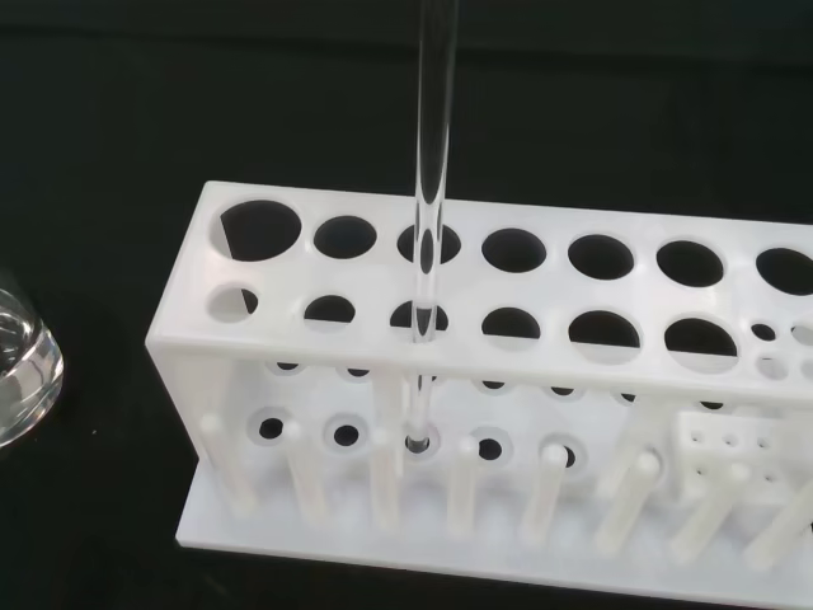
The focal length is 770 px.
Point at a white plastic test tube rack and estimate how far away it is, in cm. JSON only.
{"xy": [619, 361], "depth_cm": 23.2}
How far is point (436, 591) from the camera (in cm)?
27.6
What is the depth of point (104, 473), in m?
0.303
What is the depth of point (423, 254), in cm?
23.0
